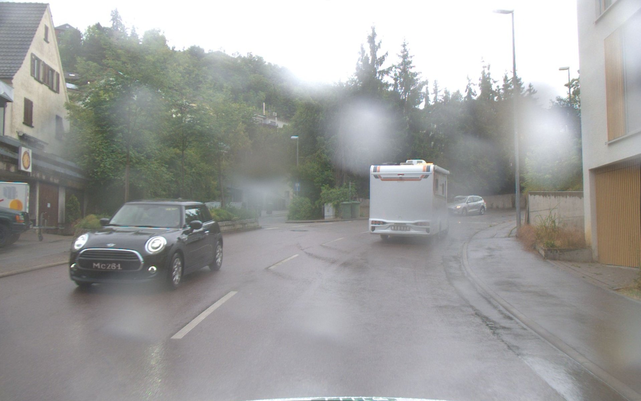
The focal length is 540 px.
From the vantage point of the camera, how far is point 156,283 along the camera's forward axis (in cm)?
838

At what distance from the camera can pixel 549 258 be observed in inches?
524

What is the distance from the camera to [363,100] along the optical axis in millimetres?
40739

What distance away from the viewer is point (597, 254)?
13058mm

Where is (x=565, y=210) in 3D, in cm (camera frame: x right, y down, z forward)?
(715, 37, 1609)

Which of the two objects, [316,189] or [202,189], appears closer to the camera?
[316,189]

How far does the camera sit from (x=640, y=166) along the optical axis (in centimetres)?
1168

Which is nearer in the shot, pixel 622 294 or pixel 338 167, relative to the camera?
pixel 622 294

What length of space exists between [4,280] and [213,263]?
11.8 ft

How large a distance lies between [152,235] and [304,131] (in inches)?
2021

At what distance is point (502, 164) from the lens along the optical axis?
50112 millimetres

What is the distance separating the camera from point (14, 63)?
107 feet

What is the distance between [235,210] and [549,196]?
41.5 ft

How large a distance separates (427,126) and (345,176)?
43.1 feet

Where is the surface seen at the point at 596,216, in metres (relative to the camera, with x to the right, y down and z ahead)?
(6.71, 0.44, 13.37)

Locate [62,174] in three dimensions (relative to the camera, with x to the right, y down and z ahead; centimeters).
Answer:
(-1494, -122, 3065)

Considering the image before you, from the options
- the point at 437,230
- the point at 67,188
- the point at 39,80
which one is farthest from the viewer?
the point at 39,80

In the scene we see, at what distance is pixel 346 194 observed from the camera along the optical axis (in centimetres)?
3661

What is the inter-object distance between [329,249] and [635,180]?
813 cm

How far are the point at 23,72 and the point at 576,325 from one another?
3420cm

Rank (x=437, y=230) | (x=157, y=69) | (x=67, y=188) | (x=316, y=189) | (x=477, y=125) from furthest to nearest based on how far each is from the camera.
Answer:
(x=477, y=125), (x=316, y=189), (x=67, y=188), (x=437, y=230), (x=157, y=69)

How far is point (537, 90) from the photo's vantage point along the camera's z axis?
56809 mm

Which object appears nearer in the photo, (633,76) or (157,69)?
(633,76)
